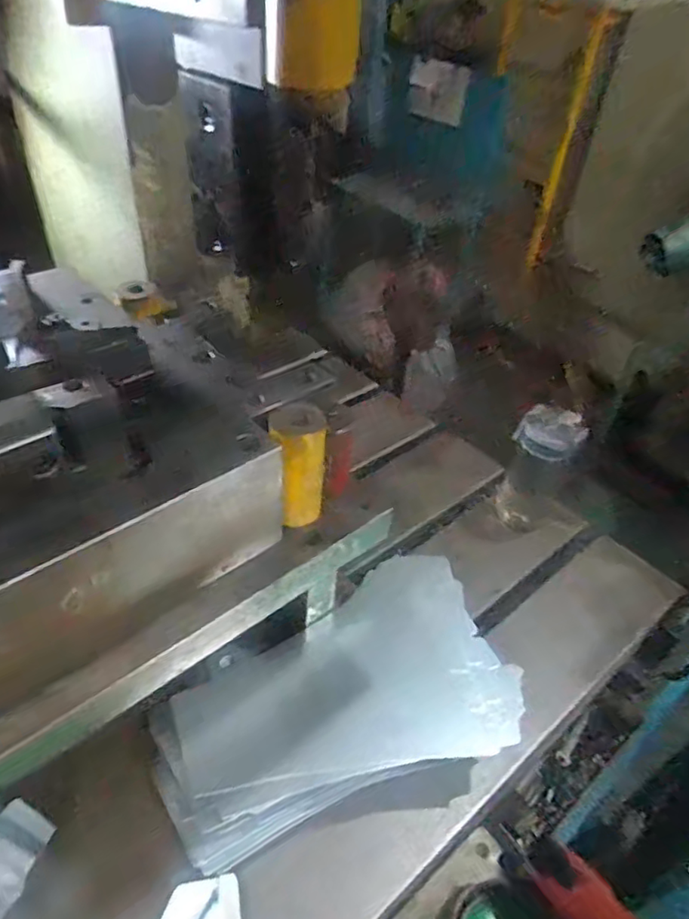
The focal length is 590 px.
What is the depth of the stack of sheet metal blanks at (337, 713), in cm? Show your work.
Edge pixels: (171, 821), (520, 667)
Physical span: about 37.8 cm
Apparent span = sqrt((520 - 171)^2 + (821 - 667)^2) = 381 px
Depth = focal length * physical span / apparent span = 590 * 37.8 / 381 = 58.5 cm
